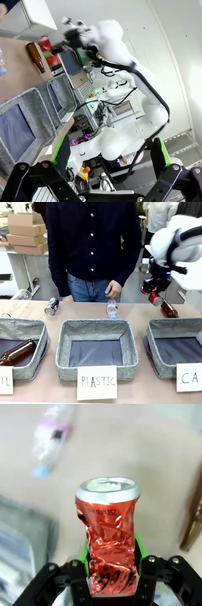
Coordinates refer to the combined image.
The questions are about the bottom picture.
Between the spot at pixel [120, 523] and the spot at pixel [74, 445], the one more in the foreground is the spot at pixel [120, 523].
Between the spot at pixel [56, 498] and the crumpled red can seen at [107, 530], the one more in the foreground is the crumpled red can seen at [107, 530].
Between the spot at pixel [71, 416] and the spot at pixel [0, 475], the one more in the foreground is the spot at pixel [71, 416].
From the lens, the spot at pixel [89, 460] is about twenty-nine centimetres away.
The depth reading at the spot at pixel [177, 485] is twenty-seven centimetres.
